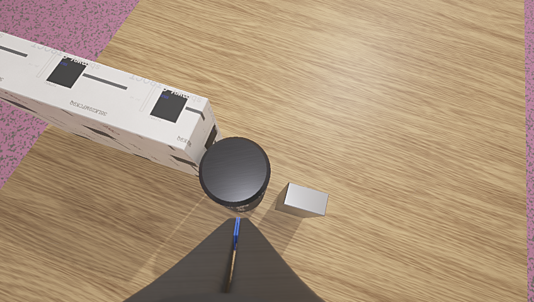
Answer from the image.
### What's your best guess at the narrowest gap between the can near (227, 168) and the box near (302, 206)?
~0.8 inches

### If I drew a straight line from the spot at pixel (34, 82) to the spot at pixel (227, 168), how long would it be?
~6.8 inches

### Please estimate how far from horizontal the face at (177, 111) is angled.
~0 deg

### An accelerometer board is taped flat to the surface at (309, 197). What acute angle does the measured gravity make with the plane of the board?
~90 deg

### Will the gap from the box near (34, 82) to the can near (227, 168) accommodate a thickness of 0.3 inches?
No

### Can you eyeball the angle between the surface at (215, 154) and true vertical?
~90 deg

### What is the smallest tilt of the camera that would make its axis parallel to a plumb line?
~18 deg

